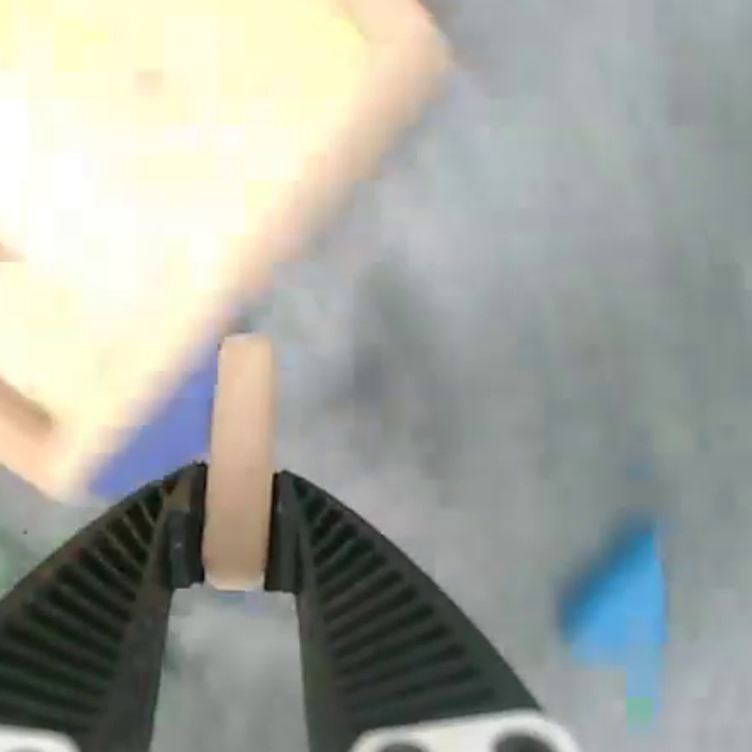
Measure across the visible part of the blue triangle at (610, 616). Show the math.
Physical size ≈ 2.8 cm
Edges: (564, 616), (666, 616)
Apparent size = 666 - 564 = 102 px
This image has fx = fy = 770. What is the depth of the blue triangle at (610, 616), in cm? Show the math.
Distance = focal length × physical size / apparent size = 770 × 2.8 / 102 = 21.1 cm
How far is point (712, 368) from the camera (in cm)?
18.0
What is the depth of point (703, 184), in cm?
16.3
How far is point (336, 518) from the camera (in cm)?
11.6
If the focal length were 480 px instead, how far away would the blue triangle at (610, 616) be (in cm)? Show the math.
Distance = focal length × physical size / apparent size = 480 × 2.8 / 102 = 13.2 cm
